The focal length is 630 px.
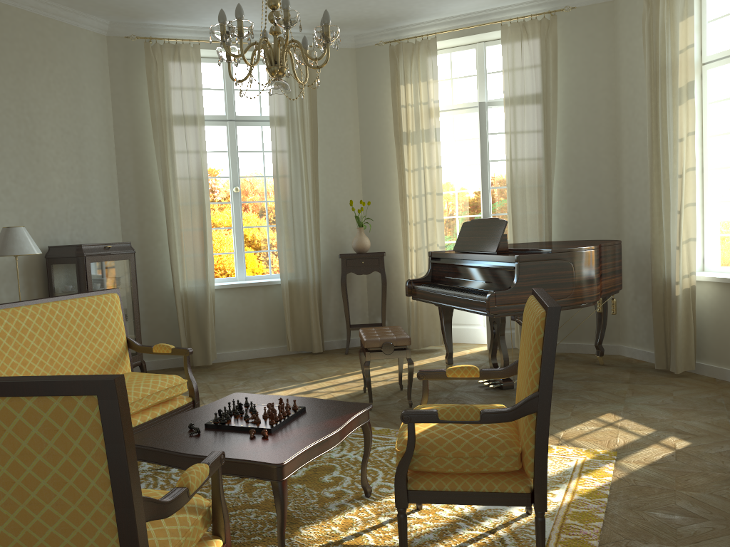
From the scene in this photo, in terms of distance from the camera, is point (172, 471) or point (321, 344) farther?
point (321, 344)

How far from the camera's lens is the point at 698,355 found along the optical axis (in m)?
5.48

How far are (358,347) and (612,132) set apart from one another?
3605 millimetres

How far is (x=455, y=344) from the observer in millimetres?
7368

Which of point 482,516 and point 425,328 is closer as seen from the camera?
point 482,516

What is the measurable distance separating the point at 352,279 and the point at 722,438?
14.4 feet

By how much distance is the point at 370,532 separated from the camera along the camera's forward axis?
9.56 feet

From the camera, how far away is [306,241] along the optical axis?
7047 millimetres

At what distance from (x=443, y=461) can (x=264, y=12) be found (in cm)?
526

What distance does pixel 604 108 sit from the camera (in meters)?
6.26

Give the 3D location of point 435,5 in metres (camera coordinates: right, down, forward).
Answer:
(0.71, -2.70, 6.35)

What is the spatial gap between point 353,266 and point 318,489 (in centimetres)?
382

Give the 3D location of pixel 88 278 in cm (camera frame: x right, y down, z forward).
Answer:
(-243, 5, 554)

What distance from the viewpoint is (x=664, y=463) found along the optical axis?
3568mm

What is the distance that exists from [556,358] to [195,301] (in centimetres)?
378

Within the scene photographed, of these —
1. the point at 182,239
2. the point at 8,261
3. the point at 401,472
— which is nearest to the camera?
the point at 401,472

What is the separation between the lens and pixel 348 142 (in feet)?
24.2

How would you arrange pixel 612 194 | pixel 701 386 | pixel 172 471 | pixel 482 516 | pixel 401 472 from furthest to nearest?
pixel 612 194 → pixel 701 386 → pixel 172 471 → pixel 482 516 → pixel 401 472

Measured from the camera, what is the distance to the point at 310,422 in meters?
3.02

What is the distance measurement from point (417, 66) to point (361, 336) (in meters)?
3.34

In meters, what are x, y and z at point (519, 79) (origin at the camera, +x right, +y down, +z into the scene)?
(1.57, -1.97, 6.42)

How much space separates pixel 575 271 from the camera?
4.68 metres

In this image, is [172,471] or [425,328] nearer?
[172,471]
